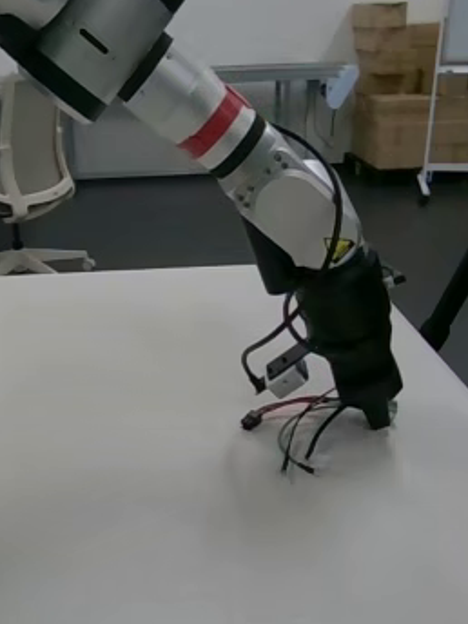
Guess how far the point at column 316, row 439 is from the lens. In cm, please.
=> 75.3 centimeters
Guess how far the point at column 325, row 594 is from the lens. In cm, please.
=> 54.7 centimeters
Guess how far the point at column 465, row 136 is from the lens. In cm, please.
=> 478.8 centimeters
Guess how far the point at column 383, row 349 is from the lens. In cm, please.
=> 72.4 centimeters
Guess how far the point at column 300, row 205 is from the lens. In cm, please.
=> 65.3 centimeters
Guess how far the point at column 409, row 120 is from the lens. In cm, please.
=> 477.5 centimeters
